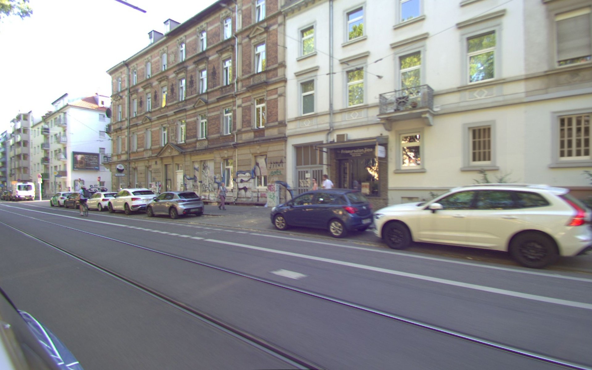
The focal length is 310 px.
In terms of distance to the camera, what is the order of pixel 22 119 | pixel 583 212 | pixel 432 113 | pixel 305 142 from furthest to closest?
pixel 22 119 > pixel 305 142 > pixel 432 113 > pixel 583 212

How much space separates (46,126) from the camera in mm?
57495

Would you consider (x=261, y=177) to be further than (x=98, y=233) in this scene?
Yes

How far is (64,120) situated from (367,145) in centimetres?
5431

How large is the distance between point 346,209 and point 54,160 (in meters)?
62.0

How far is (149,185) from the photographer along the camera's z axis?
31804 mm

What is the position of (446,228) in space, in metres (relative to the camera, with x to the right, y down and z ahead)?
(3.65, 1.01, 7.26)

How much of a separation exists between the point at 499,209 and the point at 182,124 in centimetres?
2644

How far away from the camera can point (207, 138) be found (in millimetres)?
24641

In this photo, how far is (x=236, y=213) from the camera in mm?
17444

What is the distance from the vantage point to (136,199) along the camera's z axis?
19.3 metres

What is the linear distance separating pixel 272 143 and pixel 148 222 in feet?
28.6

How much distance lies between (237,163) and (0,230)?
13.0 metres

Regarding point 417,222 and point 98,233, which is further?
point 98,233

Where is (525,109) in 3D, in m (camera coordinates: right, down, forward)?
(8.92, -2.77, 11.72)

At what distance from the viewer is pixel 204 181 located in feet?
83.8

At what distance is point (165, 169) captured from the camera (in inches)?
1163

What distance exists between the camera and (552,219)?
19.8 feet

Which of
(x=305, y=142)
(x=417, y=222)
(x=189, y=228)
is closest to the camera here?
(x=417, y=222)

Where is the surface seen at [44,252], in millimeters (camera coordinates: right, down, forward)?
(-6001, 1614, 7482)

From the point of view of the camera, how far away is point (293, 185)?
18.9 m

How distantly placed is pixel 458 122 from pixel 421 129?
1.53m
